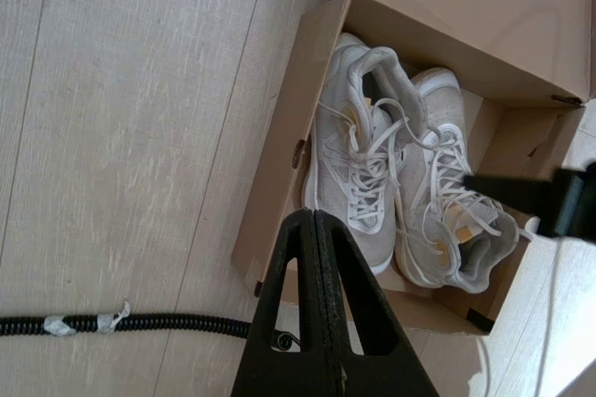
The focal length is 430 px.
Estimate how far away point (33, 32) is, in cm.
42.6
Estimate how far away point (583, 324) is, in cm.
80.9
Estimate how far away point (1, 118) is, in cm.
44.0
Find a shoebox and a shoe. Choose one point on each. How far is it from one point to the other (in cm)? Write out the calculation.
Shoebox: at (534, 53), depth ≈ 47.5 cm
Shoe: at (457, 236), depth ≈ 49.9 cm
Difference in the image plane ≈ 21.7 cm
Depth difference = 49.9 - 47.5 = 2.4 cm
Distance = √(difference in the image plane² + depth difference²) = √(21.7² + 2.4²) = 21.8 cm
